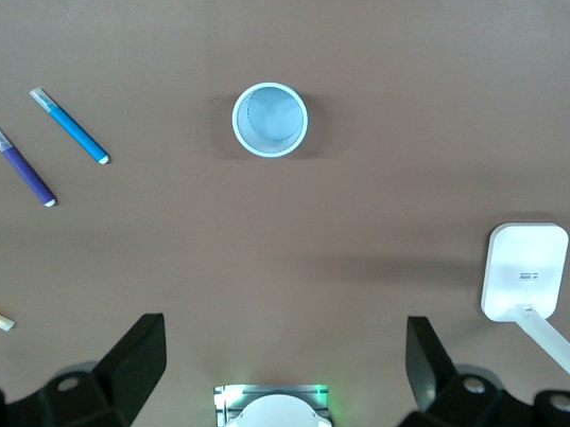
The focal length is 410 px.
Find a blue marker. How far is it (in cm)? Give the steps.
Position in the image: (72, 126)
Edges: (33, 89), (107, 162)
Size in the image = sqrt((107 - 33)^2 + (162 - 89)^2) = 104 px
Real size ≈ 13.8 cm
Distance = focal length * real size / size in the image = 410 * 13.8 / 104 = 54.4 cm
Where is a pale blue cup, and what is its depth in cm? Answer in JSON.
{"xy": [271, 118], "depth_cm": 58.2}
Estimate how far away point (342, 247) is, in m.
0.643
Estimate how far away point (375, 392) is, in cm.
71.7
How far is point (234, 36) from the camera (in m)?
0.557
